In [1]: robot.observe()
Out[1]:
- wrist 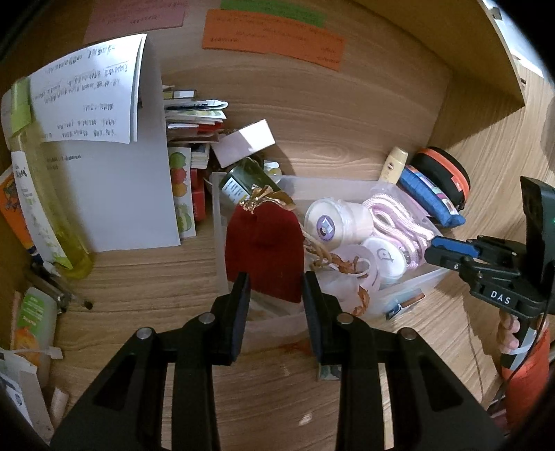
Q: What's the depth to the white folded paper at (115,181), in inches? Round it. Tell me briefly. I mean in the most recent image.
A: Roughly 6 inches from the viewpoint.
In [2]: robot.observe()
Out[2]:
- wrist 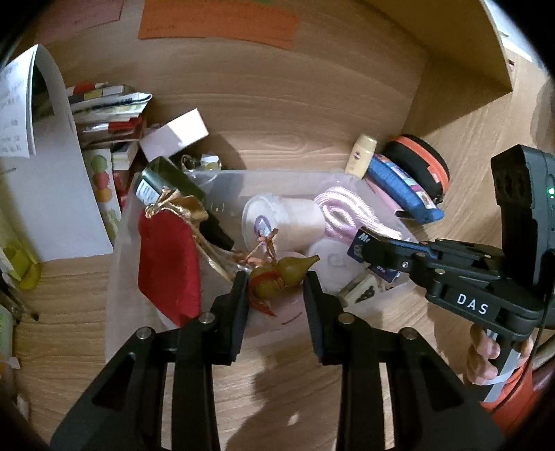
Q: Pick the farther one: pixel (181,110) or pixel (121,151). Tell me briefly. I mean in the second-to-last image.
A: The farther one is pixel (181,110).
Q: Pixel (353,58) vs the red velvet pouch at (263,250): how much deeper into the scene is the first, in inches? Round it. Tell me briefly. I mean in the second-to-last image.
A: That's about 4 inches.
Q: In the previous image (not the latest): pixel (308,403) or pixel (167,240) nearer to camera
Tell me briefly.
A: Pixel (308,403), I think.
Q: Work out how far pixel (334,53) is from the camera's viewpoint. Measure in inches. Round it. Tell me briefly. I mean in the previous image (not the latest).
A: Roughly 9 inches from the viewpoint.
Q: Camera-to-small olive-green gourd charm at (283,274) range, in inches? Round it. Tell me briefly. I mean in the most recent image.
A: 4 inches or so.
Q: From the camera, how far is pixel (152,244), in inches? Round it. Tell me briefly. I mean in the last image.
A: It's roughly 4 inches from the lens.
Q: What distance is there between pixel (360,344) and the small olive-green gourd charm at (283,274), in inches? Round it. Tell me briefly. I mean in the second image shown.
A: Close to 2 inches.
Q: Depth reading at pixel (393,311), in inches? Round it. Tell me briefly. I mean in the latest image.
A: 8 inches.
